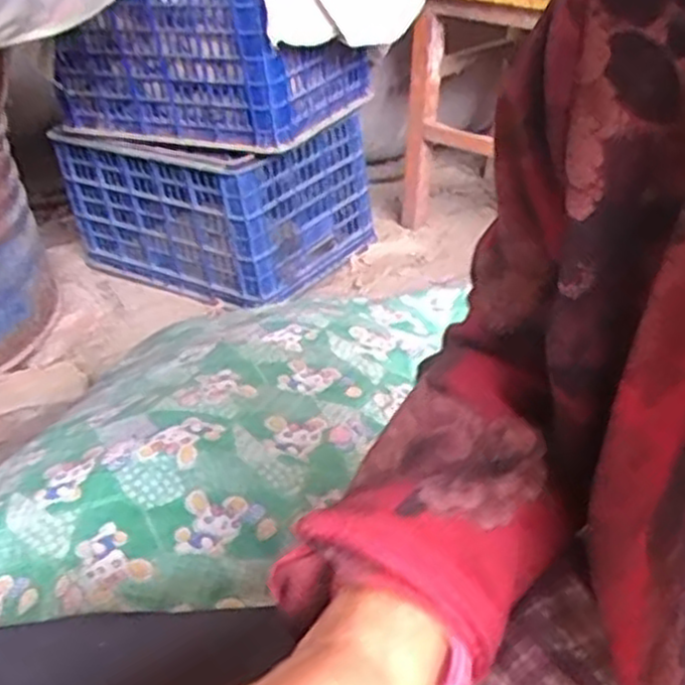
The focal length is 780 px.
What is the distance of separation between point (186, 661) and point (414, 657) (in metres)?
0.147

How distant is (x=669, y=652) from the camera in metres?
0.151

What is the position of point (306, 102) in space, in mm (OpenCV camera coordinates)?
(-55, -377, 1260)

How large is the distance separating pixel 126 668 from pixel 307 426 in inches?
14.38

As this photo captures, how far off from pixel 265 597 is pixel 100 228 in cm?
114.0

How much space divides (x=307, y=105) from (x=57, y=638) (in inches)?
41.80

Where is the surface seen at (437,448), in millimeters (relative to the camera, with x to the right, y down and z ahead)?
(34, 38, 280)

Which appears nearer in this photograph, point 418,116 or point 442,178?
point 418,116

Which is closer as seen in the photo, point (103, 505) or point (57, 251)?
point (103, 505)

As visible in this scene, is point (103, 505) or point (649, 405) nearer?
point (649, 405)

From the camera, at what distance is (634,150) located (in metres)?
0.192

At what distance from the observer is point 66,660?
1.047 feet

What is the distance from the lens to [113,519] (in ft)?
1.951

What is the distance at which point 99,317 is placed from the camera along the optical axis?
140.2 cm

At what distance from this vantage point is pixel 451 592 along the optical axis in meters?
0.222

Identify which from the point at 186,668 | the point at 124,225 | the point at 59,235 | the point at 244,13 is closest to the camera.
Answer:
the point at 186,668

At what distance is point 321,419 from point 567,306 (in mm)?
479

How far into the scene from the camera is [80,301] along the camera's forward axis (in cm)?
141.2

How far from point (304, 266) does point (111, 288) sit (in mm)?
377

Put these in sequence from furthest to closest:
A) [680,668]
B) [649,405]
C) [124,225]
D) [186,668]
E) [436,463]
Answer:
1. [124,225]
2. [186,668]
3. [436,463]
4. [649,405]
5. [680,668]

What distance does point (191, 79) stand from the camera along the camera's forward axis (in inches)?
49.21

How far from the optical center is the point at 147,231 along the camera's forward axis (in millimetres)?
1464

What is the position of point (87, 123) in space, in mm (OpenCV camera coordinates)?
(-433, -372, 1384)
